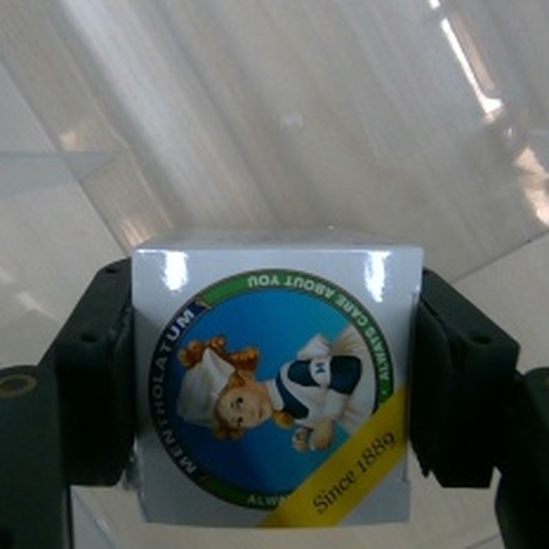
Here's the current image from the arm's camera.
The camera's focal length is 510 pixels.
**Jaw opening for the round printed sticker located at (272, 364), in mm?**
approx. 39 millimeters

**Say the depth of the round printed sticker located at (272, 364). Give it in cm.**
approx. 8.2 centimeters

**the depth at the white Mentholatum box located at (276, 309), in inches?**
approx. 3.2 inches

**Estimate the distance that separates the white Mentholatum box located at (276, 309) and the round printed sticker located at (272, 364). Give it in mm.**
approx. 9 millimeters

